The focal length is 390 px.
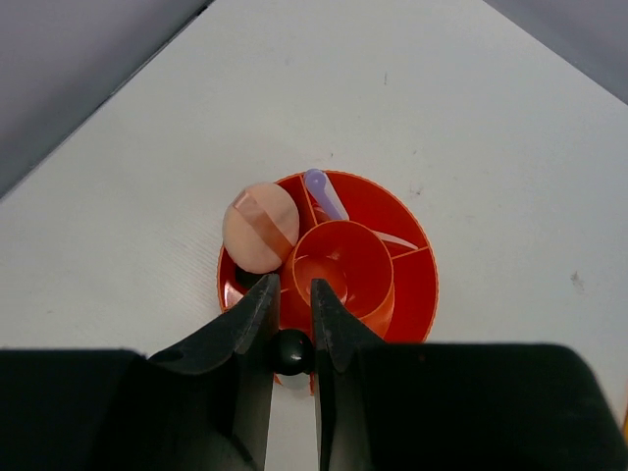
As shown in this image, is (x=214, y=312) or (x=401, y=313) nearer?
(x=401, y=313)

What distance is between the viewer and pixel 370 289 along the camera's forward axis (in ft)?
0.874

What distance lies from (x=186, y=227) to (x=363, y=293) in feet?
0.530

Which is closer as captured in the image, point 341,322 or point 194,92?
point 341,322

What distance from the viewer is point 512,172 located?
0.414 metres

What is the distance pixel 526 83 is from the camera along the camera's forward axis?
453 millimetres

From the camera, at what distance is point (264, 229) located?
0.237 m

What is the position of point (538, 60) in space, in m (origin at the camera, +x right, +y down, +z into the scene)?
(0.282, -0.224, 0.468)

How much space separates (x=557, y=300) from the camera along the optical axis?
383mm

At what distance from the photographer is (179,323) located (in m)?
0.309

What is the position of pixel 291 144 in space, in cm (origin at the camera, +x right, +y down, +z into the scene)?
(-1.8, -9.3, 37.0)

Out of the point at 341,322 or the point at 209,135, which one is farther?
the point at 209,135

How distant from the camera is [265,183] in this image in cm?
24.0

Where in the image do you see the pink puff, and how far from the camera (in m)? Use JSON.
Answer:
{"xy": [256, 231], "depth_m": 0.234}

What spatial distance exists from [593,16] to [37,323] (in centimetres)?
67.9

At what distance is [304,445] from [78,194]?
0.912 feet

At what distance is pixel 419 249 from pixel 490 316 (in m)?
0.151

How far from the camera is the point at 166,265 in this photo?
319 millimetres
